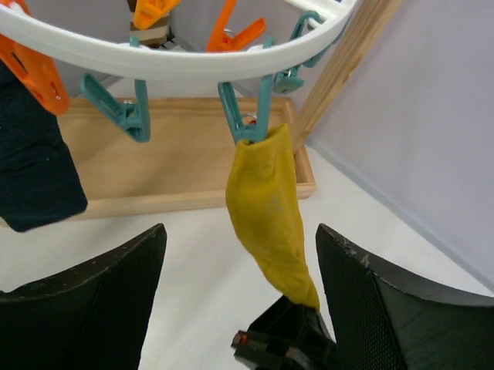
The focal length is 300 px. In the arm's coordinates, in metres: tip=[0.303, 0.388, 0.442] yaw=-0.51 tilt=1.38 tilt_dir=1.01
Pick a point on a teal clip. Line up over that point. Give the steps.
Teal clip: pixel (263, 106)
Where the gripper would land: (184, 315)
Offset right in the picture ≈ 0.010 m
Offset up in the picture ≈ 0.066 m
Picture right, in the arm's axes = (cos(yaw), sin(yaw)) = (cos(-0.51), sin(-0.51)) = (0.873, -0.488)
Picture up, in the arm's axes = (-sin(yaw), cos(yaw)) = (0.488, 0.873)
Move = offset right * picture right + offset up * picture up = 0.010 * (0.873, -0.488) + 0.066 * (0.488, 0.873) = (0.041, 0.053) m
Target = tip + move = (0.303, 0.388) + (0.041, 0.053) = (0.344, 0.441) m
Distance to move = sqrt(0.041^2 + 0.053^2) = 0.067 m
Lined up to begin with (within 0.02 m)? 0.067 >= 0.02, so no
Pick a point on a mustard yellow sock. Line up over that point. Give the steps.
Mustard yellow sock: pixel (267, 205)
Where the gripper would land: (184, 315)
Offset right in the picture ≈ 0.025 m
Offset up in the picture ≈ 0.030 m
Picture right, in the arm's axes = (cos(yaw), sin(yaw)) = (cos(-0.51), sin(-0.51)) = (0.873, -0.488)
Picture up, in the arm's axes = (-sin(yaw), cos(yaw)) = (0.488, 0.873)
Move = offset right * picture right + offset up * picture up = 0.025 * (0.873, -0.488) + 0.030 * (0.488, 0.873) = (0.036, 0.014) m
Target = tip + move = (0.303, 0.388) + (0.036, 0.014) = (0.339, 0.402) m
Distance to move = sqrt(0.036^2 + 0.014^2) = 0.039 m
Lined up to begin with (within 0.02 m)? 0.039 >= 0.02, so no
